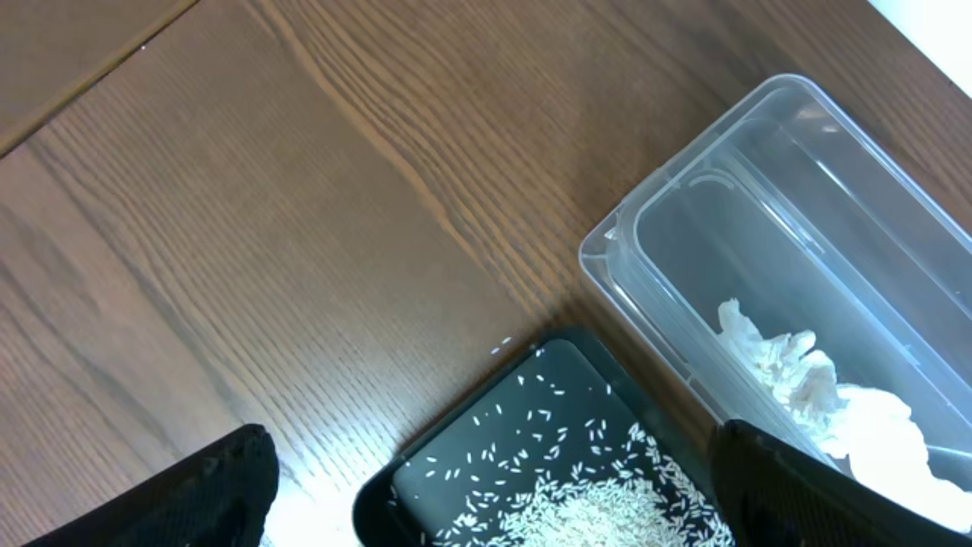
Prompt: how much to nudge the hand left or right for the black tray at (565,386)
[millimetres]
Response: Estimate: 53 millimetres to the right.

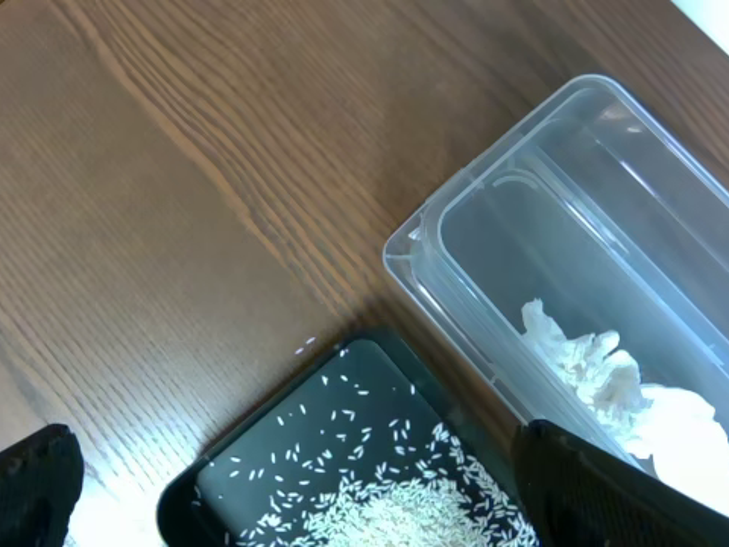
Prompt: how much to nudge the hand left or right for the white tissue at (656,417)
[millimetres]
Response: Estimate: 222 millimetres to the right.

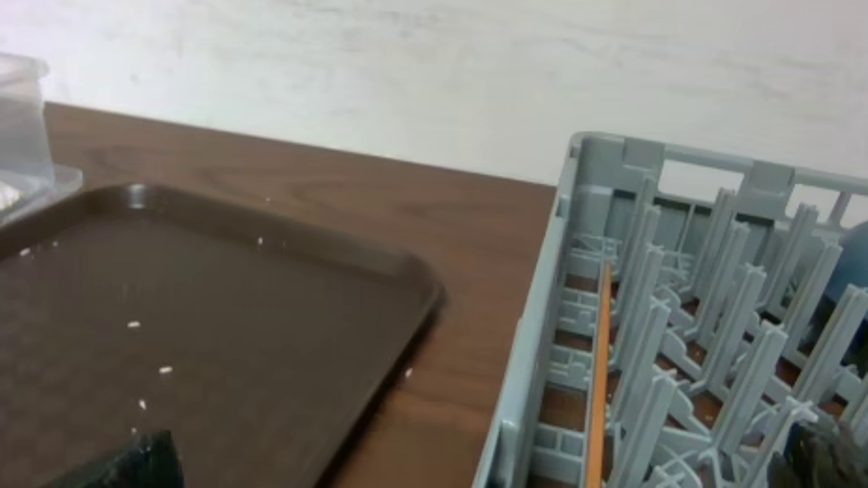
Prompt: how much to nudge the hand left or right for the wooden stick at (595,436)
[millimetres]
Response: Estimate: 62 millimetres to the right.

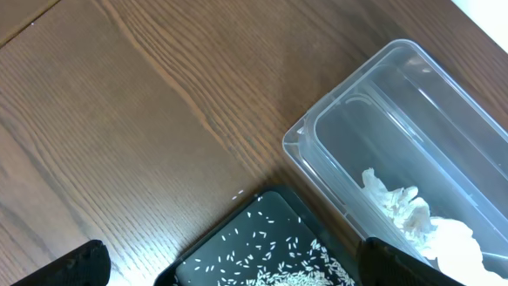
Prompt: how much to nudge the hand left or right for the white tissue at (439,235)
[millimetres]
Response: Estimate: 222 millimetres to the right.

